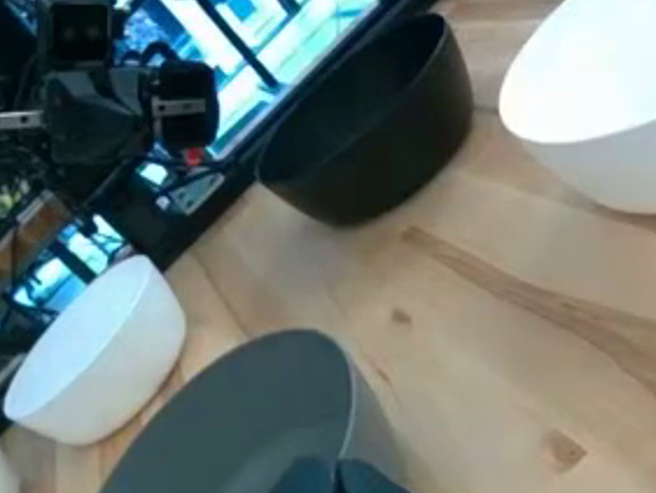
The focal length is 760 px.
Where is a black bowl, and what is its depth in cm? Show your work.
Location: (370, 136)
Opposite edges: (298, 207), (458, 46)
Span in the image = sqrt((458 - 298)**2 + (207 - 46)**2) = 227 px
Real span ~ 13.5 cm
Depth = focal length * real span / span in the image = 760 * 13.5 / 227 = 45.2 cm
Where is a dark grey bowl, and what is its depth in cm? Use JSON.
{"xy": [276, 407], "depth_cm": 35.7}
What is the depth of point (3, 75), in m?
0.531
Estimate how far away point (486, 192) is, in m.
0.413
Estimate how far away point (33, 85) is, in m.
0.526
